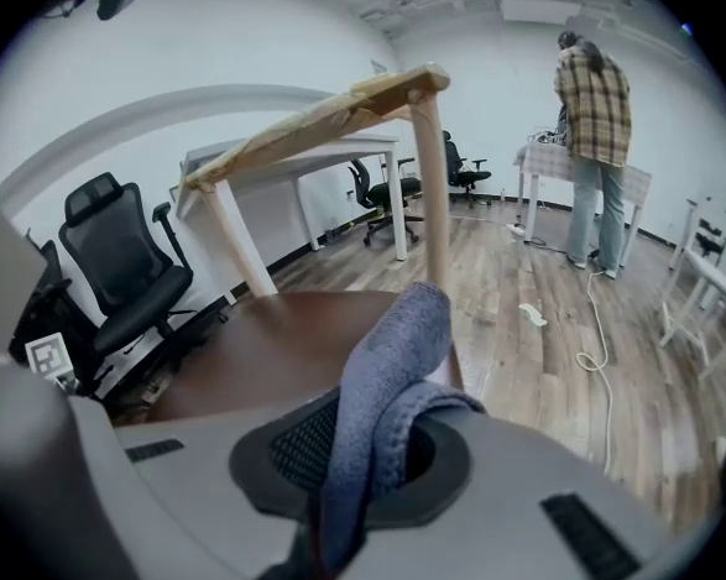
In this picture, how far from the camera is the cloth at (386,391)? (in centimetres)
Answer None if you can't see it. About 8 cm
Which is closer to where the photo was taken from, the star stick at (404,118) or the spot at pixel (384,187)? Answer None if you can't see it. None
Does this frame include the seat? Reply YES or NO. YES
